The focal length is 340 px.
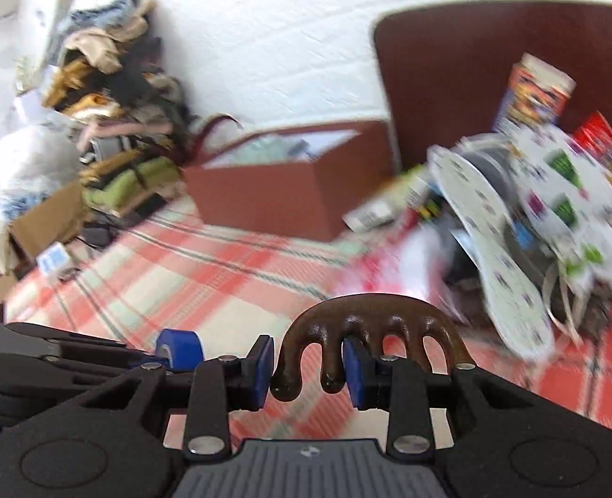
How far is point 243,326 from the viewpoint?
342 mm

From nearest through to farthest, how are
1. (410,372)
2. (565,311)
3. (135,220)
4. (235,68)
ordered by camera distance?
(410,372) → (565,311) → (235,68) → (135,220)

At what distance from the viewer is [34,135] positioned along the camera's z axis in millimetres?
850

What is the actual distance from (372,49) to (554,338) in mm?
411

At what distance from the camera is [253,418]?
0.246 m

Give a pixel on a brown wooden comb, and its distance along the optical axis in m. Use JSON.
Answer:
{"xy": [371, 330], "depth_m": 0.138}

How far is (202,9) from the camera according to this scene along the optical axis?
541 mm

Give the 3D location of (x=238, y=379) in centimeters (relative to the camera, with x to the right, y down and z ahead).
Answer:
(-1.9, 3.6, 9.3)

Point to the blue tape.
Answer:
(179,349)

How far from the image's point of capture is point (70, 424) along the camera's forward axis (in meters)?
0.052

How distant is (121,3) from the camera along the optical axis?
21.64 inches

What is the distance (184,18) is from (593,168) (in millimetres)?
736

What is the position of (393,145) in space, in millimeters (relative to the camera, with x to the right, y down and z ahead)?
(127, -151, 487)

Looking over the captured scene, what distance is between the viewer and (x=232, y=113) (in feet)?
2.180

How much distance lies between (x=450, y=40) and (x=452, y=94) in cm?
7.0

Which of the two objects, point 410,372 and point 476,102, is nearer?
point 410,372

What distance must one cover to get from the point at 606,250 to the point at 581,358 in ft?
0.263

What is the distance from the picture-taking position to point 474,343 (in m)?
0.239

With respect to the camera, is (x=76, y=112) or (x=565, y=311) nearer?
(x=565, y=311)
